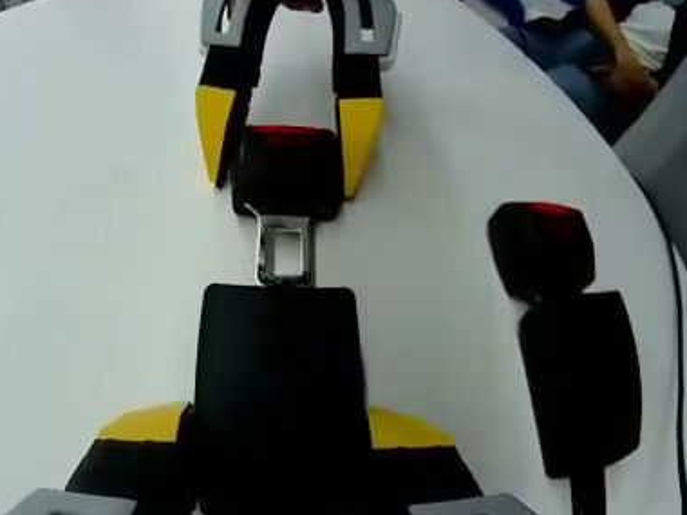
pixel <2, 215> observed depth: 5.9 in
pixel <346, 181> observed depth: 6.9 in
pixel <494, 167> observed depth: 9.0 in
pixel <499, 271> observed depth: 6.9 in
